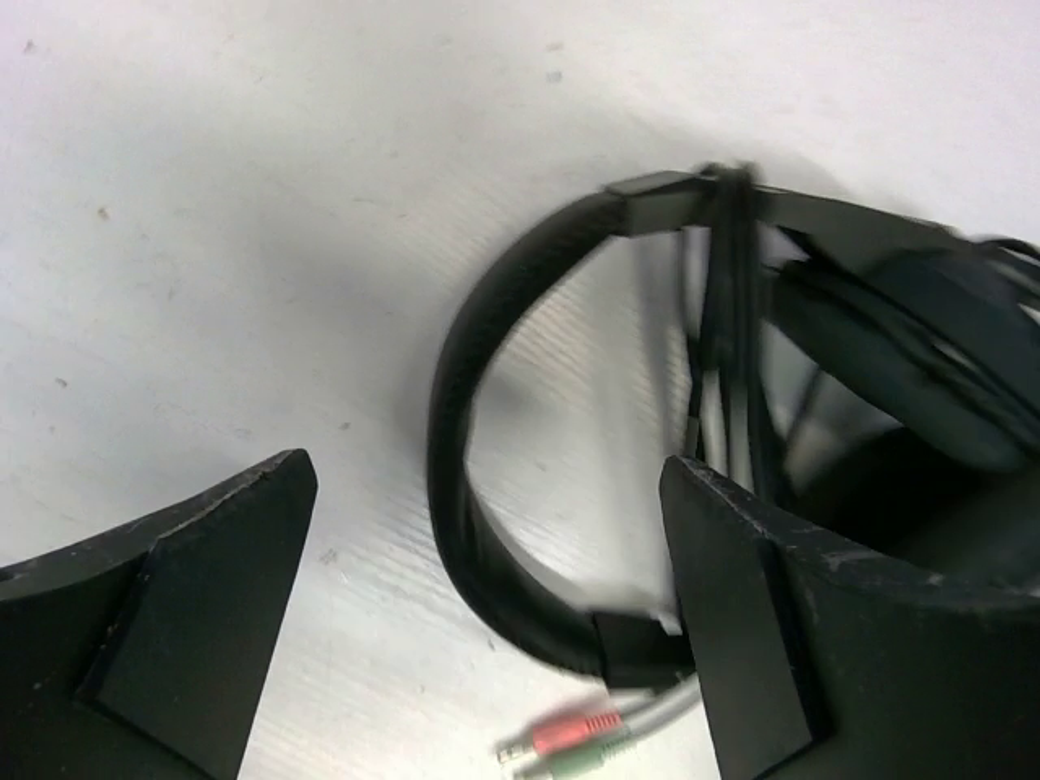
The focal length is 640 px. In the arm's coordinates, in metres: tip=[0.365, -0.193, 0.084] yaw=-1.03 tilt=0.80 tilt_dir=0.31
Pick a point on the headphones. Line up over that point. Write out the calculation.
Headphones: at (450, 423)
Spot straight below the gripper: (454, 429)
Error right in the image ≈ -0.001 m
Error up in the image ≈ 0.002 m
Image right, in the arm's axes = (cos(yaw), sin(yaw)) = (cos(-1.03), sin(-1.03)) = (0.515, -0.857)
Image up, in the arm's axes = (-sin(yaw), cos(yaw)) = (0.857, 0.515)
Move = error right × image right + error up × image up = -0.001 × (0.515, -0.857) + 0.002 × (0.857, 0.515) = (0.001, 0.002) m
Target = tip + move = (0.365, -0.193) + (0.001, 0.002) = (0.366, -0.191) m
Length of the move = √(0.001² + 0.002²) = 0.002 m
Already lined up (within 0.02 m)? 0.002 < 0.02, so yes
